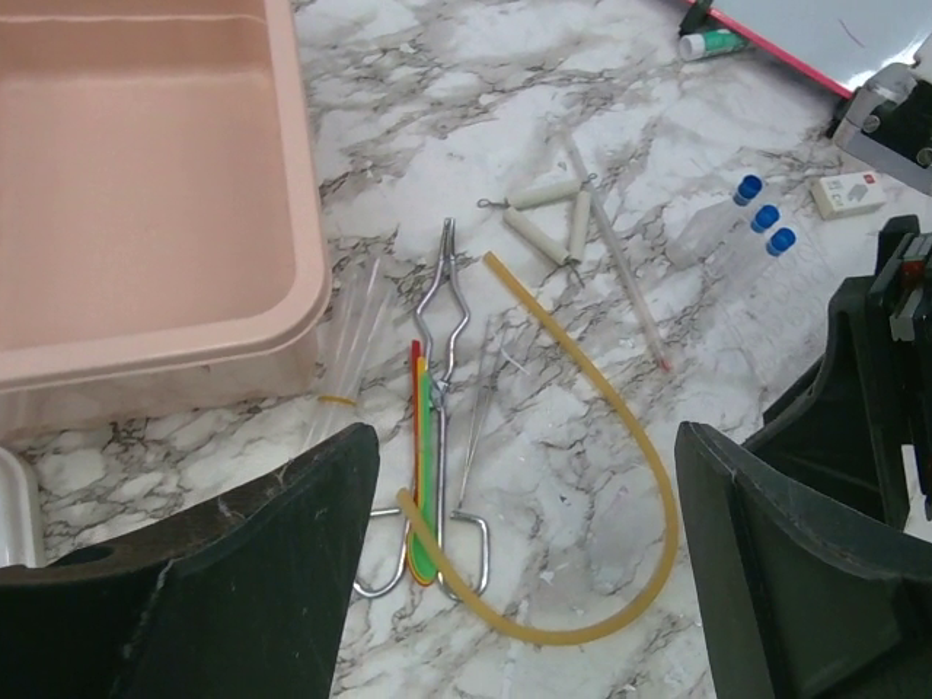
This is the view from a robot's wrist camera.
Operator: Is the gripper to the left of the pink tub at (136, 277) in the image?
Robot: No.
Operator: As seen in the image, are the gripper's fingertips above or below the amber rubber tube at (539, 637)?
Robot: Above.
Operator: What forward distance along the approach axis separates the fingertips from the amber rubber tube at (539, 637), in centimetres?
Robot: 2.6
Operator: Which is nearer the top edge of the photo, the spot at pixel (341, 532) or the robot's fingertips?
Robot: The robot's fingertips.
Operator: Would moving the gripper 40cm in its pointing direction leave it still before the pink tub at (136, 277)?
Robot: No.
